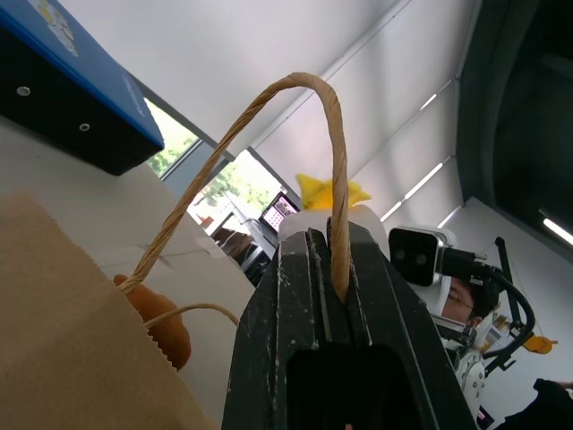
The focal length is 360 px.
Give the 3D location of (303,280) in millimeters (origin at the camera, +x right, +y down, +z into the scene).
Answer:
(3, 12, 67)

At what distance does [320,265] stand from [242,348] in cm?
2.2

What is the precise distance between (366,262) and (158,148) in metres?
0.596

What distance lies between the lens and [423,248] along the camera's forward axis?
0.275 m

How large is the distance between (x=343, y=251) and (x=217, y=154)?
8.8 centimetres

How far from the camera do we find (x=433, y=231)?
0.283 m

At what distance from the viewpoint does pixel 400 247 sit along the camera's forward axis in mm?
284

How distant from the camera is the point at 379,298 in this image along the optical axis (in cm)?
6.2

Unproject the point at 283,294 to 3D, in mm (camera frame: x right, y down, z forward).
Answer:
(-1, 14, 64)

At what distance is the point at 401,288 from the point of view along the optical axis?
6.5 cm

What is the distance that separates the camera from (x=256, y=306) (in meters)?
0.064

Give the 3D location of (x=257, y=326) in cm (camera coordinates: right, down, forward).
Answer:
(-0.5, 1.9, 6.0)

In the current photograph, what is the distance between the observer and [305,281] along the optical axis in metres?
0.066

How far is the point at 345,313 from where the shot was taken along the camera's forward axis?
0.061 metres

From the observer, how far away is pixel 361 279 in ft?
0.214
